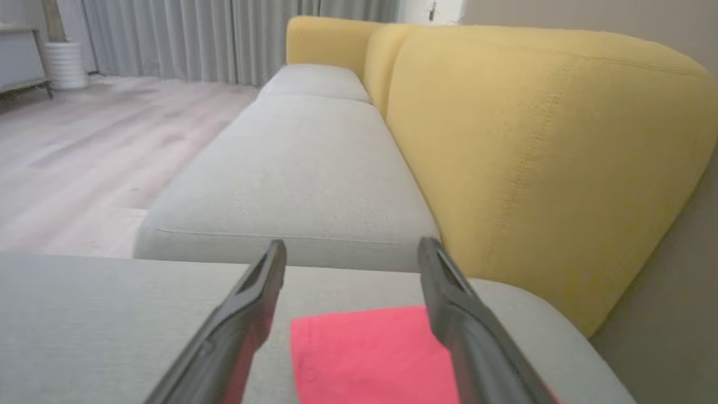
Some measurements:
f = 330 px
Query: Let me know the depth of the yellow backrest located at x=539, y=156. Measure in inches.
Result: about 17.9in
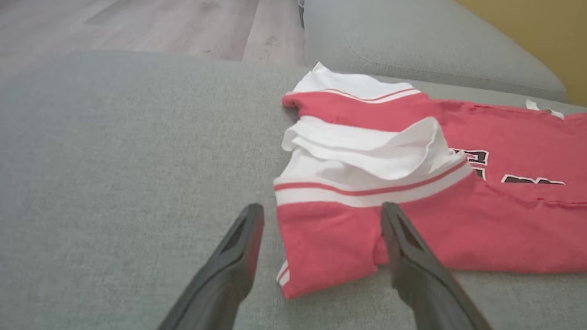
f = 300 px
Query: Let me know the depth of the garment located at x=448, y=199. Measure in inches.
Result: about 7.9in
